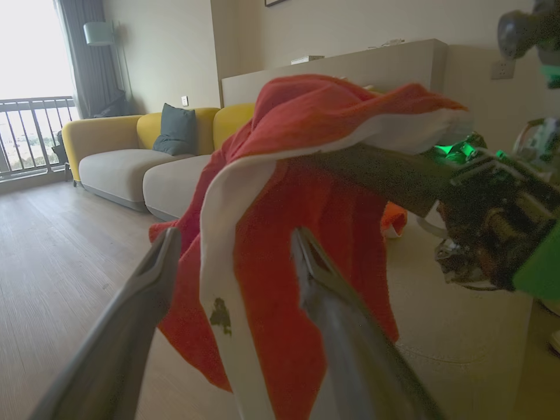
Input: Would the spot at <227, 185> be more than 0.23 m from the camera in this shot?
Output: no
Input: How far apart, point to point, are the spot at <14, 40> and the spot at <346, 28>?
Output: about 3.08 m
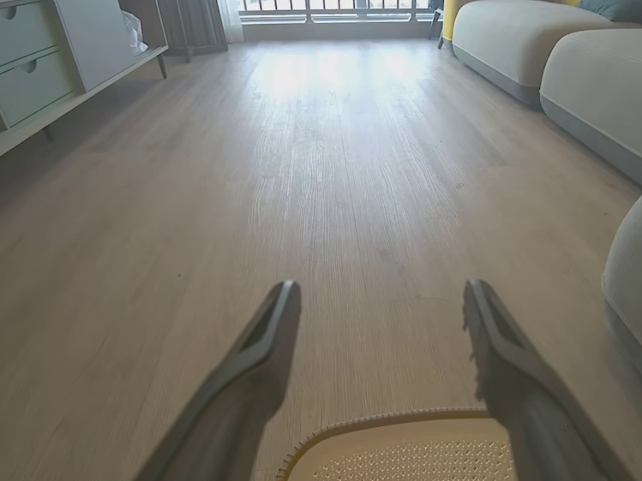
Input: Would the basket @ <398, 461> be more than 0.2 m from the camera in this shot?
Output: yes
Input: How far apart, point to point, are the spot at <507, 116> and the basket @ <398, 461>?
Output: about 1.53 m
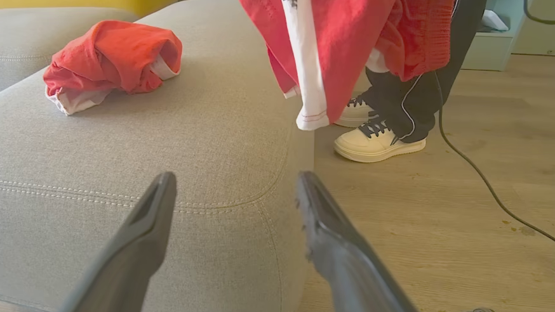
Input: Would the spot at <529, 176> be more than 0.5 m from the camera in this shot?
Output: yes
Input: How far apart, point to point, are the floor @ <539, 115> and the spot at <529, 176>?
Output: about 0.45 m
